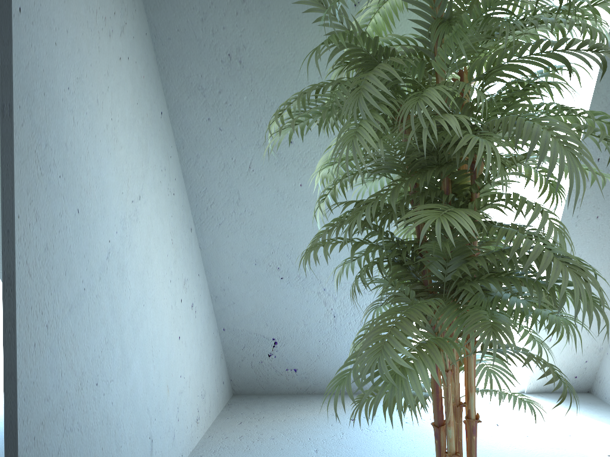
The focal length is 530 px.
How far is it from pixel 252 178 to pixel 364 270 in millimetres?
1166

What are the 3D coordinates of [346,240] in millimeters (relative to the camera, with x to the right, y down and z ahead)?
(117, 32, 1477)

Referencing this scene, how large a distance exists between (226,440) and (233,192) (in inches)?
48.4

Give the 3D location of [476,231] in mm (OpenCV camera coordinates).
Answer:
(353, 7, 1089)

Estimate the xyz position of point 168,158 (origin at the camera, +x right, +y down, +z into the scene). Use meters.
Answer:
(-0.59, -0.30, 2.28)

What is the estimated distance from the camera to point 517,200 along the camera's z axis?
4.17 ft

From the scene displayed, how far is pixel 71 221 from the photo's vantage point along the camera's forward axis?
4.77 ft

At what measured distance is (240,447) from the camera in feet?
8.26

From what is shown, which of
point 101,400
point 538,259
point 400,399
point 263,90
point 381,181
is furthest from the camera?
point 263,90

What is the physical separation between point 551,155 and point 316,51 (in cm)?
65

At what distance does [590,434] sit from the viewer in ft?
8.40

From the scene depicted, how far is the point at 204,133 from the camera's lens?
2349 millimetres

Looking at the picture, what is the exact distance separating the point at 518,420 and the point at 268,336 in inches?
56.0

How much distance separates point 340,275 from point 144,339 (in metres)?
0.79

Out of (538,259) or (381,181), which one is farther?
(381,181)

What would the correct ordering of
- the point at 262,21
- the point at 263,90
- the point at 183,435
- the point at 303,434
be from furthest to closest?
the point at 303,434
the point at 183,435
the point at 263,90
the point at 262,21

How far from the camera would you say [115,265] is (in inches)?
67.8

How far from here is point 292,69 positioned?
2.16m

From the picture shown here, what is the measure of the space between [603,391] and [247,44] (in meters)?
2.76

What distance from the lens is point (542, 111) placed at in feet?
4.56

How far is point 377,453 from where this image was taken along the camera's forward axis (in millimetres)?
2404

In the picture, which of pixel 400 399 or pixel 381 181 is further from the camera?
pixel 381 181

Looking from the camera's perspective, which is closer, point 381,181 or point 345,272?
point 381,181
